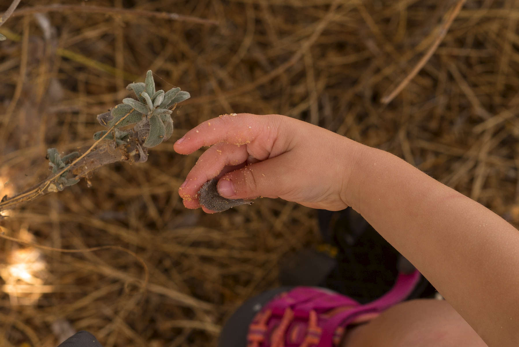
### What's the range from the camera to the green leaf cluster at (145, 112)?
approx. 0.27 m

